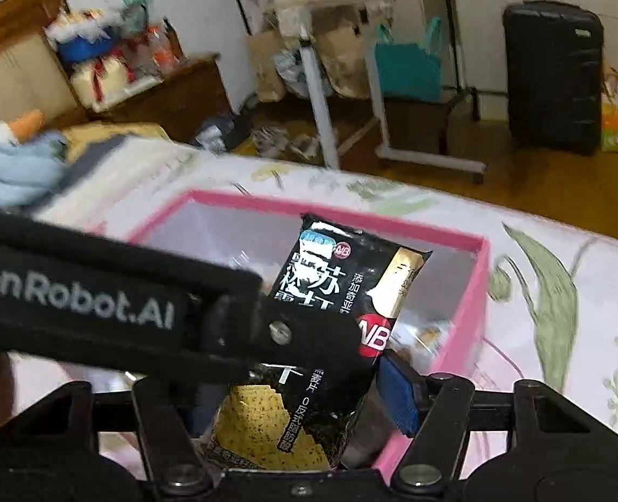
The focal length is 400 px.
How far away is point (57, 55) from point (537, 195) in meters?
1.64

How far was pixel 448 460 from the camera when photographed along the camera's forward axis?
6.0 centimetres

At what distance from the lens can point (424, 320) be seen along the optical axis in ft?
1.00

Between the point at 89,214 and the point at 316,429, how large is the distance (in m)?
0.70

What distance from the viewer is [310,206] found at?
0.31m

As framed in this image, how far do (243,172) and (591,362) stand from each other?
54.5 centimetres

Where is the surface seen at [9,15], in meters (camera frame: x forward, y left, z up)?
(0.904, 1.009, 0.825)

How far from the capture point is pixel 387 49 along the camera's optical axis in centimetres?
126.3

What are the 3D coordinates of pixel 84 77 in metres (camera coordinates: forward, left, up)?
(1.095, 0.740, 0.587)

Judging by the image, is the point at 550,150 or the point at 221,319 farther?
the point at 550,150

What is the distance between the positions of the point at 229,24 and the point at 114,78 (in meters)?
0.77

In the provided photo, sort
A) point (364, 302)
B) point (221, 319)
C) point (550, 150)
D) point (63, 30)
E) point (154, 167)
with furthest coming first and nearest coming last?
point (550, 150)
point (63, 30)
point (154, 167)
point (364, 302)
point (221, 319)

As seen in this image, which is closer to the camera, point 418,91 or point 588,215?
point 588,215

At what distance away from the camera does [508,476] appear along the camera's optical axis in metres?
0.05

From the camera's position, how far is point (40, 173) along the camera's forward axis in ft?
2.67

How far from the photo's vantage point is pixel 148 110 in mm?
1137

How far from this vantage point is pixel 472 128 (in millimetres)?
1492

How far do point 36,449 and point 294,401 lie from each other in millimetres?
92

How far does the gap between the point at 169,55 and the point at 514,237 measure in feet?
4.09

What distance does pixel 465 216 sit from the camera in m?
0.42

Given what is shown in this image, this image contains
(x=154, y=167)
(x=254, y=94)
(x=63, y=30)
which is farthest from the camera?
(x=254, y=94)

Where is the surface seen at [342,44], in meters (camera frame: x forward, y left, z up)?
(1.363, -0.129, 0.773)

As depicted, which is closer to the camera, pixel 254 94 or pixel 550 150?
pixel 550 150
